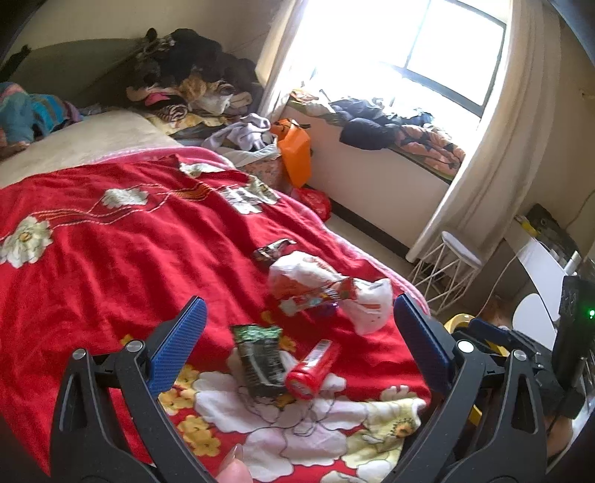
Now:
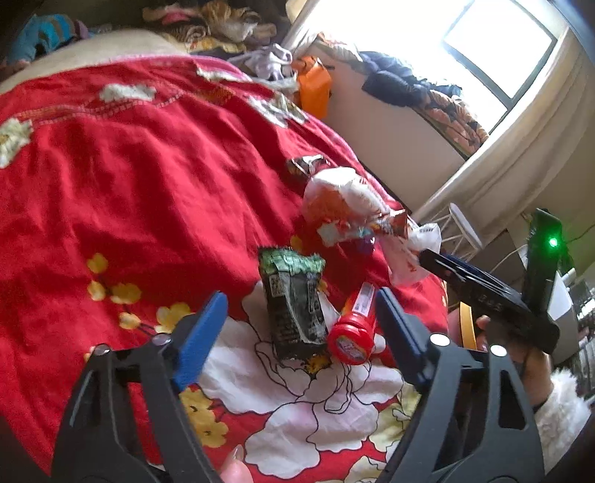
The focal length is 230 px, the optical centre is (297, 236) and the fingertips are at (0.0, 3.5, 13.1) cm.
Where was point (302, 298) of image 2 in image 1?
[262, 356]
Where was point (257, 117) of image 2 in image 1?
[231, 212]
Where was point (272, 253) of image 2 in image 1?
[240, 329]
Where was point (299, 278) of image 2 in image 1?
[260, 343]
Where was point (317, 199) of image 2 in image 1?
[276, 282]
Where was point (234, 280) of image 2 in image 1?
[219, 348]
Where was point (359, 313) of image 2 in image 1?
[308, 364]
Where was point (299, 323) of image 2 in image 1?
[262, 372]
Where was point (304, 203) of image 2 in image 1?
[271, 284]
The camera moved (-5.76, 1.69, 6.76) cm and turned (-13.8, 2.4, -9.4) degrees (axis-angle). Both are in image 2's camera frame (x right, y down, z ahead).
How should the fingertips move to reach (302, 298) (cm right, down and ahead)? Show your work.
In image 1: (262, 356)
Lens distortion: too large to triangulate
Depth ≈ 14.0 cm
Right of the camera = (x − centre x) × depth / focal length = (302 − 297) × 14.0 / 230 = 0.3 cm
Down from the camera = (y − centre y) × depth / focal length = (298 − 236) × 14.0 / 230 = 3.8 cm
Offset = (right, down, depth) − fingertips = (0.3, 3.8, 14.0) − (0.0, 3.5, 13.1) = (0.3, 0.3, 0.9) cm
If I closed now, would that point be between the fingertips? maybe
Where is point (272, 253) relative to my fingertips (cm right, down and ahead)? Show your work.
In image 1: (240, 329)
Lens distortion: too large to triangulate
Depth ≈ 15.0 cm
Right of the camera = (x − centre x) × depth / focal length = (272 − 297) × 15.0 / 230 = -1.6 cm
Down from the camera = (y − centre y) × depth / focal length = (253 − 236) × 15.0 / 230 = 1.1 cm
Offset = (right, down, depth) − fingertips = (-1.6, 1.1, 15.0) − (0.0, 3.5, 13.1) = (-1.6, -2.4, 1.9) cm
If I closed now, would that point be between the fingertips? no
